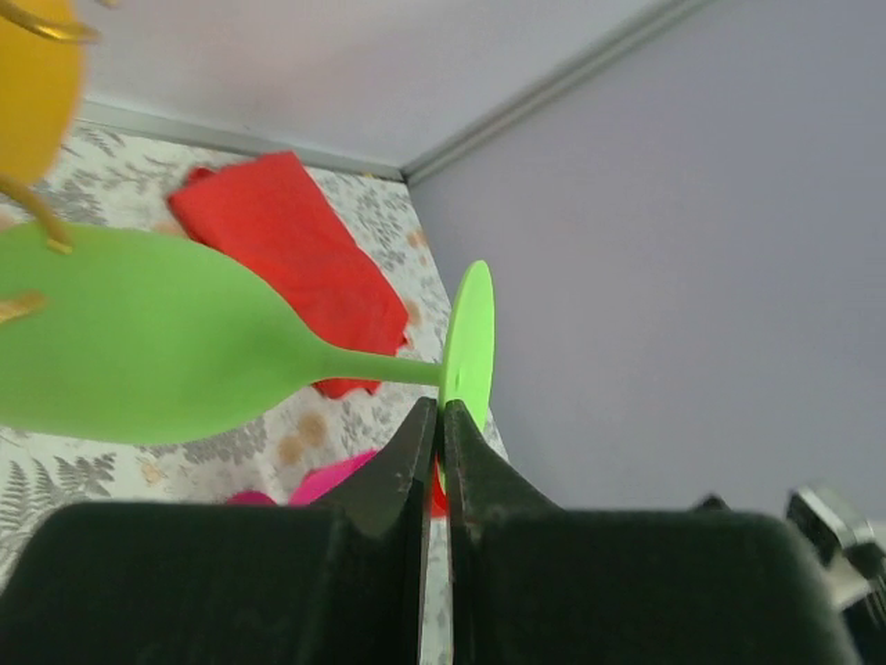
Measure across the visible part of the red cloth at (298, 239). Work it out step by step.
Actual span: about 30.2 cm
Edge pixels: (208, 169), (406, 323)
Span in pixels = sqrt((406 - 208)^2 + (323 - 169)^2) = 251 px
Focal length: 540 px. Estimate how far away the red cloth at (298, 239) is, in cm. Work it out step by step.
Distance from the camera = focal length * actual span / span in pixels = 540 * 30.2 / 251 = 65.0 cm
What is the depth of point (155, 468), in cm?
44.1
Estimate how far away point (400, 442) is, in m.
0.106
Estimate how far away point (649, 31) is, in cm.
74.8
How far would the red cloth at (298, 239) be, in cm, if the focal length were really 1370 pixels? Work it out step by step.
Distance from the camera = focal length * actual span / span in pixels = 1370 * 30.2 / 251 = 164.8 cm
